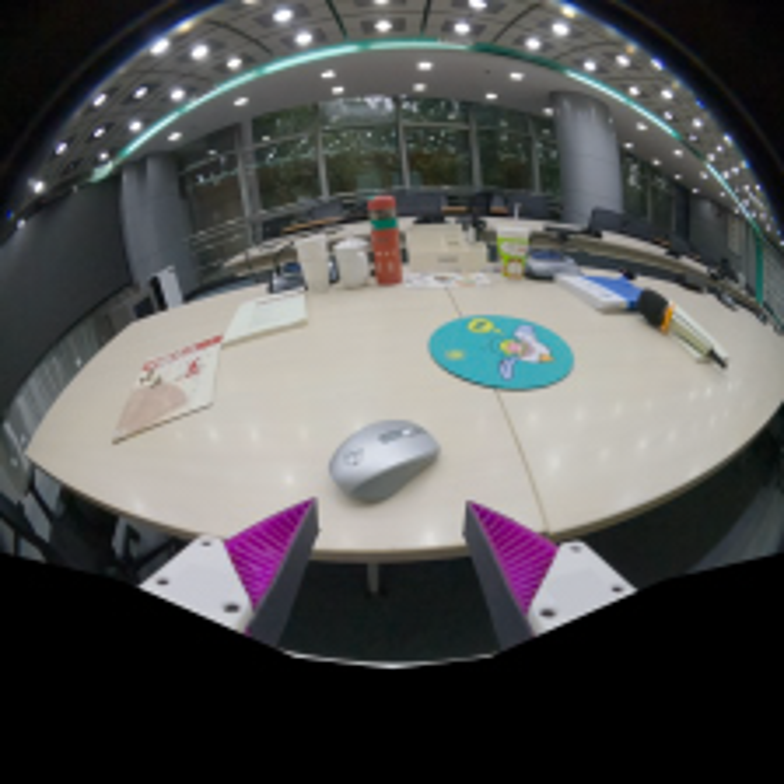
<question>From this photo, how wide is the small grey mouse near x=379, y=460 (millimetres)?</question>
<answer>56mm</answer>
